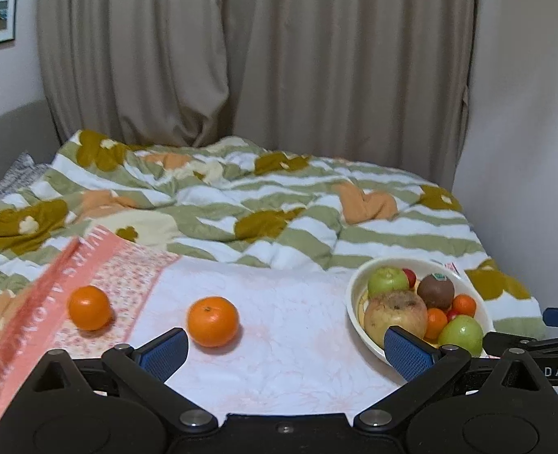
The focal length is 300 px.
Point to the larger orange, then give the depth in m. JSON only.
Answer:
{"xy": [213, 321], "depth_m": 0.301}

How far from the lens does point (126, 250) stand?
18.78 inches

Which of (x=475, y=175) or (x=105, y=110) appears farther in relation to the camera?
(x=105, y=110)

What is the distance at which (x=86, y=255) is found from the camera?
1.434 ft

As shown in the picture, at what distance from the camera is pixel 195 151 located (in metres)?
1.273

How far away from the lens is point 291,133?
1459 millimetres

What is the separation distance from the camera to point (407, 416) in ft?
0.186

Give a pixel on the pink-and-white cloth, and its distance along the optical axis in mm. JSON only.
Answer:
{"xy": [286, 368], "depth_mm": 297}

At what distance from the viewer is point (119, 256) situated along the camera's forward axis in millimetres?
454

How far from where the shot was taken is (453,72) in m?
1.118

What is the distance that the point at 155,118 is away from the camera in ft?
4.273

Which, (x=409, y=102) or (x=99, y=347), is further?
(x=409, y=102)

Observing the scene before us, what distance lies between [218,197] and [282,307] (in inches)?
24.71

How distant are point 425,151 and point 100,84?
167.5cm

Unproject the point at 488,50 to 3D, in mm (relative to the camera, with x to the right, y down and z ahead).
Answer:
(858, -777, 892)

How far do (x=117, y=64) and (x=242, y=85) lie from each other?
0.622 m

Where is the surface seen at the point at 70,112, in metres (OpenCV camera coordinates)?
(-1.129, -0.659, 1.296)

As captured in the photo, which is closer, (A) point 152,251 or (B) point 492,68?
(A) point 152,251

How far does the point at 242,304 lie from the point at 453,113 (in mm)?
1336
